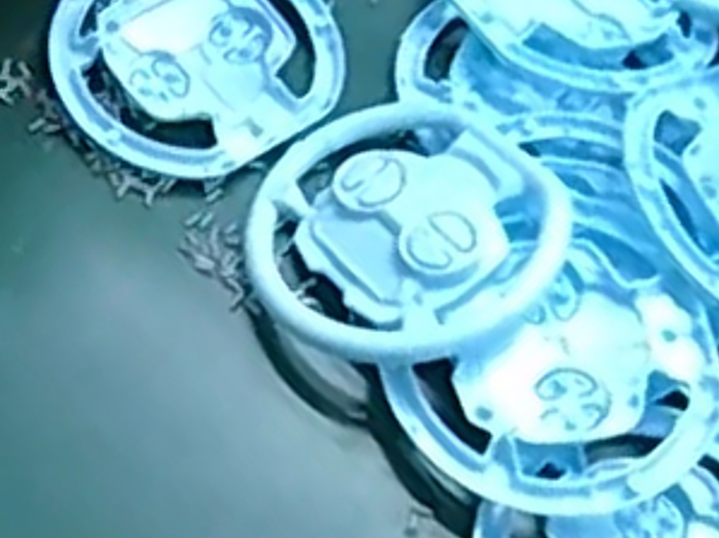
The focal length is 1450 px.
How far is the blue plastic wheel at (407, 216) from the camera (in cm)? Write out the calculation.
Edges: (243, 235), (571, 235)
Real size ≈ 11.0 cm
Size in pixels = 571 - 243 = 328 px
Distance from the camera = focal length · real size / size in pixels = 1450 · 11.0 / 328 = 48.6 cm
